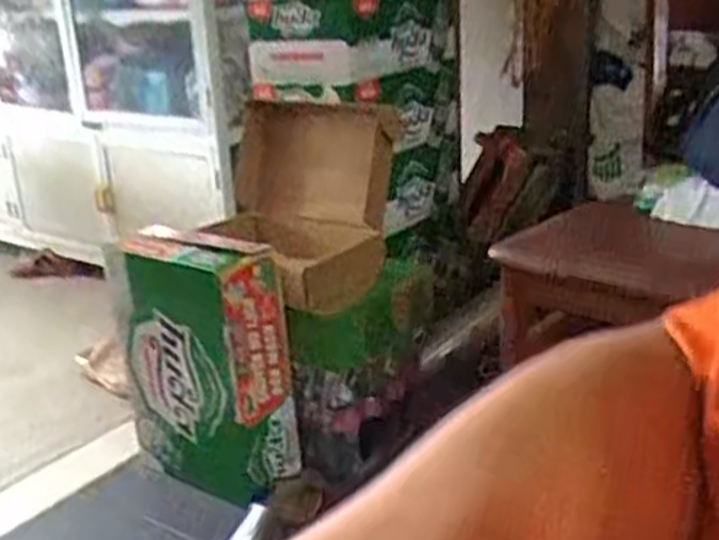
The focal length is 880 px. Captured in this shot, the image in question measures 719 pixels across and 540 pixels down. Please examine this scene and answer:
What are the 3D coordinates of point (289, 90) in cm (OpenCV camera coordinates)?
(-12.5, -32.1, 158.6)

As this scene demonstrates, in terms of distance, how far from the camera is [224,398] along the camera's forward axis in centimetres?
136.5

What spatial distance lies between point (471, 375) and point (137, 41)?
136.1cm

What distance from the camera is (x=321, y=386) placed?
1384 millimetres

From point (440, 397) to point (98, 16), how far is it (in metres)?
1.53

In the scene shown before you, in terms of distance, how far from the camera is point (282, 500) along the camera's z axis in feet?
4.70

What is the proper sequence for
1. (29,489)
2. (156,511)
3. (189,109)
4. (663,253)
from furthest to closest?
(189,109)
(29,489)
(156,511)
(663,253)

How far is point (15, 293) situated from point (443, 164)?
4.929 ft

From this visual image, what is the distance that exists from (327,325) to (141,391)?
1.121 feet

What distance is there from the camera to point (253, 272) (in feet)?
4.30

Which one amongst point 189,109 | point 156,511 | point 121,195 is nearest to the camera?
point 156,511

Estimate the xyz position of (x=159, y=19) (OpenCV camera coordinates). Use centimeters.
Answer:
(-49.9, -62.4, 221.6)

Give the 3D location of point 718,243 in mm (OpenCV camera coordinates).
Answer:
(492, -37, 1201)

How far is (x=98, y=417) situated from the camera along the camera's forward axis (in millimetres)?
2138

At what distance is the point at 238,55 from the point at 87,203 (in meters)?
0.90

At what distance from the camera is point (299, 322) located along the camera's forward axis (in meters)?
1.36

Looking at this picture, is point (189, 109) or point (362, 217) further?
point (189, 109)

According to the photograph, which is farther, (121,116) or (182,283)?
(121,116)

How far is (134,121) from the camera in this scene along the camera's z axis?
2.44 metres

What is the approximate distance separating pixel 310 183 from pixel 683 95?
678mm

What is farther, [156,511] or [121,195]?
[121,195]

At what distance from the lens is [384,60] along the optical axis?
1507mm

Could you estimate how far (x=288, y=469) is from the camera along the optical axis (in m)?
1.41
